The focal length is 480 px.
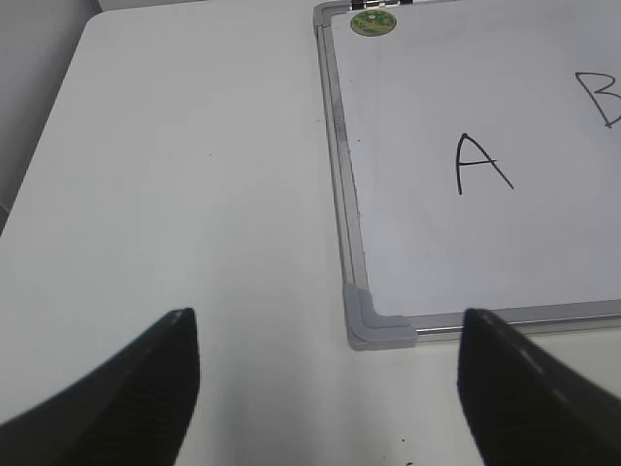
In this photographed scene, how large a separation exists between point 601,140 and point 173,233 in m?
0.400

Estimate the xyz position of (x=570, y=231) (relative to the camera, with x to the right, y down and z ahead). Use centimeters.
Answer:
(21.0, 1.2, 39.0)

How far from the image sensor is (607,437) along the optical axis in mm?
66

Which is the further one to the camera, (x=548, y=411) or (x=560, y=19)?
(x=560, y=19)

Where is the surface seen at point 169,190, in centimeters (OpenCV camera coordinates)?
(-13.5, -2.5, 45.8)

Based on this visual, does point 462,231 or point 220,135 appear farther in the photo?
point 220,135

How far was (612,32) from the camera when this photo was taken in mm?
536

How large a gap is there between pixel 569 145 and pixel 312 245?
0.839ft

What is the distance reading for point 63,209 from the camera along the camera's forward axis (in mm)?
454

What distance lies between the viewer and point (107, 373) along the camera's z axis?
87 millimetres

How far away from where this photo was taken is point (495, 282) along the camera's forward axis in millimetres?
369

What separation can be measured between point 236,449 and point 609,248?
318 millimetres

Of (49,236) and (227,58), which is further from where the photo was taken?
(227,58)

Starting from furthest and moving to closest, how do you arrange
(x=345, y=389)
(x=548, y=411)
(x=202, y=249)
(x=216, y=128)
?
(x=216, y=128)
(x=202, y=249)
(x=345, y=389)
(x=548, y=411)

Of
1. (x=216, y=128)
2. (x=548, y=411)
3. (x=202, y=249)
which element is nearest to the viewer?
(x=548, y=411)

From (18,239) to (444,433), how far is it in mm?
392

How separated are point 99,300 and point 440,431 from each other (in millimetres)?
278

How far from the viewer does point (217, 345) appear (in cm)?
36.3

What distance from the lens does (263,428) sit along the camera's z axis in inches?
12.80

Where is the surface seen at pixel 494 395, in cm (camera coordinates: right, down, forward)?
(3.7, 3.6, 9.7)

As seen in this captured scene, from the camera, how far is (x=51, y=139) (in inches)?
20.21

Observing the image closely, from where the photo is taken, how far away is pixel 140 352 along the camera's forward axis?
9.4 centimetres

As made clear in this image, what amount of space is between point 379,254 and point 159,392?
0.309 meters
